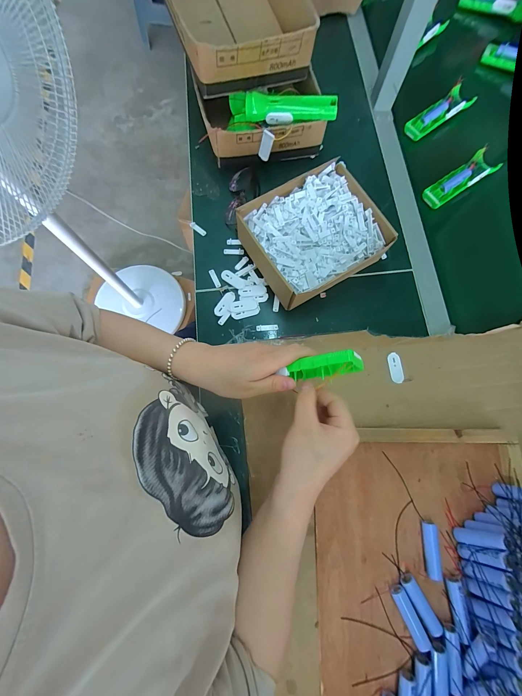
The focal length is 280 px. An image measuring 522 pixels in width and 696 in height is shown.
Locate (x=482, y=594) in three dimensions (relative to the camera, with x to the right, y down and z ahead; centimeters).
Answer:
(27.9, 31.2, 34.9)

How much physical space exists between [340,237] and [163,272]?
0.924m

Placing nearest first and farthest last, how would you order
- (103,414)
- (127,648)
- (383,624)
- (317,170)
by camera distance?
(127,648) → (103,414) → (383,624) → (317,170)

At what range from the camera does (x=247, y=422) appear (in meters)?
0.439

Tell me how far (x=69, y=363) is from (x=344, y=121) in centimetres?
68.4

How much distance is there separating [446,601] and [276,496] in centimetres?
31.1

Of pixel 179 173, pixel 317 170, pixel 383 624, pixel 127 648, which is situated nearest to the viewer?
pixel 127 648

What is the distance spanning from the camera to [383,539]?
0.388 meters

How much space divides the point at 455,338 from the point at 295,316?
27.1 centimetres

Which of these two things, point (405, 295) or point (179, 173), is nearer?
point (405, 295)

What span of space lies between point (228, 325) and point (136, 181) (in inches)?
55.56

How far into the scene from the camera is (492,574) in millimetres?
334

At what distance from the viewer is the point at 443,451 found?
41.5 centimetres

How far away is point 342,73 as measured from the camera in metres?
0.590

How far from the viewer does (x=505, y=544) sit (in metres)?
0.333

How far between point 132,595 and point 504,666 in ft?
1.419

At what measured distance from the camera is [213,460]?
0.301 m

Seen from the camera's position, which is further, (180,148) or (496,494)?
(180,148)

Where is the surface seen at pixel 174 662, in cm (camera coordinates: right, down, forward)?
(-5.4, 19.6, 17.2)

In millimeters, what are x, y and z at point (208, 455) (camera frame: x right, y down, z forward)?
(-57, 116, 298)

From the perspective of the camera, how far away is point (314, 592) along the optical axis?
0.370 m

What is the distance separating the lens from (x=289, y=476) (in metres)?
0.278

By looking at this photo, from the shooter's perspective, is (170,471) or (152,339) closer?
(170,471)
